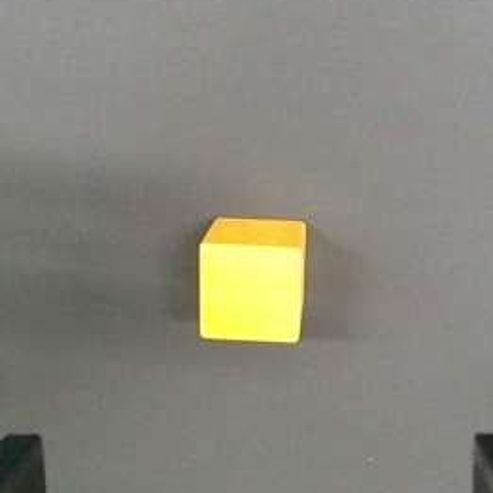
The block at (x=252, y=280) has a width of 5.3 centimetres.
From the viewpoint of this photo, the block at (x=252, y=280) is 35.8 centimetres away.
